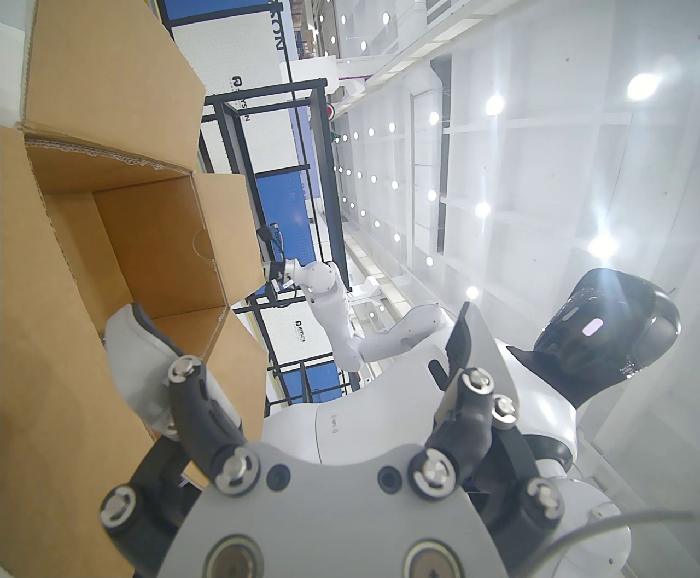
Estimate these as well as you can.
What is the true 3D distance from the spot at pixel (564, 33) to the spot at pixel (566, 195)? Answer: Best guess: 2278 millimeters.
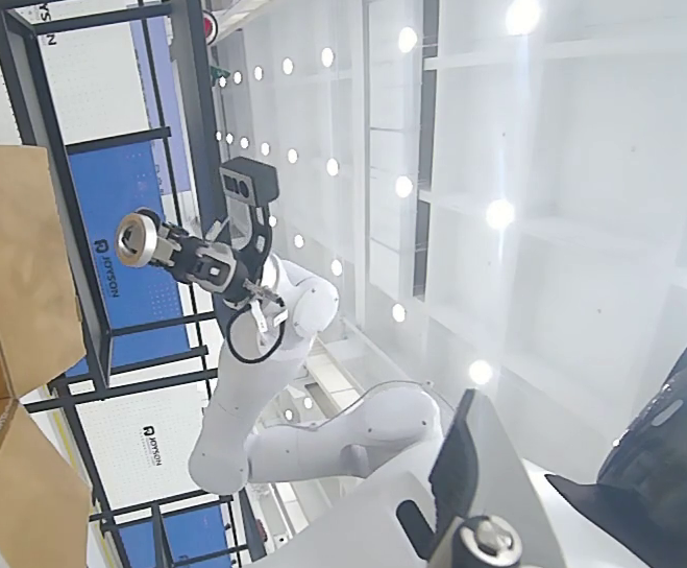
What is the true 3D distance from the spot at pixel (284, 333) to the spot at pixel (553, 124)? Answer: Best guess: 5315 millimeters.
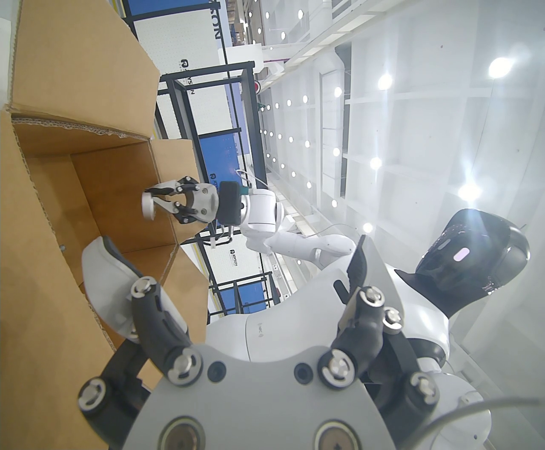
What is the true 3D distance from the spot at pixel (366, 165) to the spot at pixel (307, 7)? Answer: Best guess: 4943 millimeters.
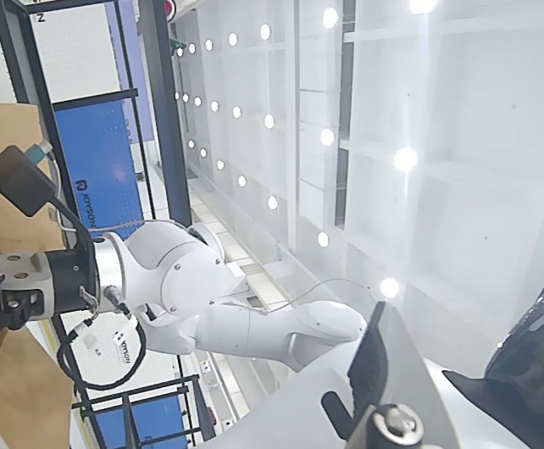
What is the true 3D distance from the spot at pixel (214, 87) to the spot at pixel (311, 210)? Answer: Best guess: 3384 millimeters.
